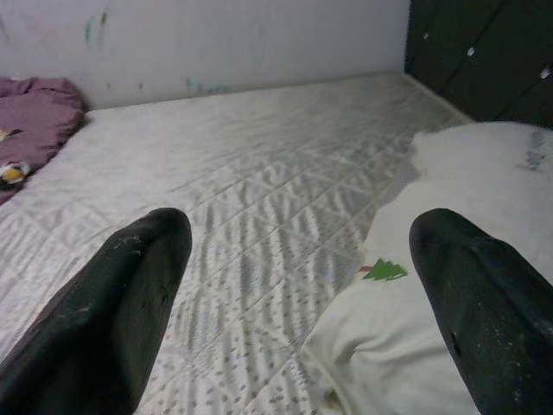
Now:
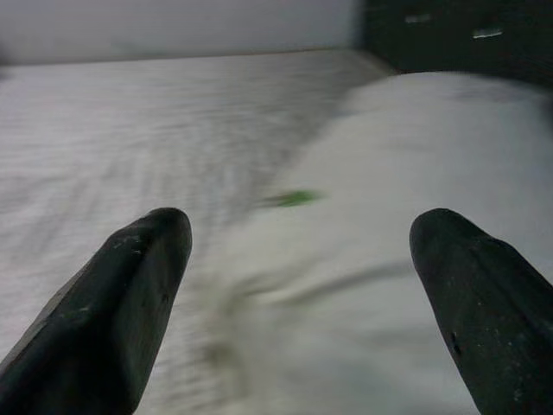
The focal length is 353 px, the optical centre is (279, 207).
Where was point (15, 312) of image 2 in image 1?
hidden
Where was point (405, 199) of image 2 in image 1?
hidden
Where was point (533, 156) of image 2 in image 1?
out of view
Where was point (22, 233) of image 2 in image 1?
hidden
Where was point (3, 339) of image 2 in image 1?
hidden
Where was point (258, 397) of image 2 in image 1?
out of view
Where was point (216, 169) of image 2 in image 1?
[295, 215]
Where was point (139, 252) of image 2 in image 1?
on the gripper
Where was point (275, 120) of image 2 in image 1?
[339, 159]
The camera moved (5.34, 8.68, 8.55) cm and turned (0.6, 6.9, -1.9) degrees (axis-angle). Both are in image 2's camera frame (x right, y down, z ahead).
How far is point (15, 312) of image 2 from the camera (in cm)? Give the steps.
Match in image 1: hidden, so can't triangulate
Depth ≈ 36.5 cm
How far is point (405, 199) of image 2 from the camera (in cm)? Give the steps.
Match in image 1: hidden, so can't triangulate
Depth ≈ 26.6 cm
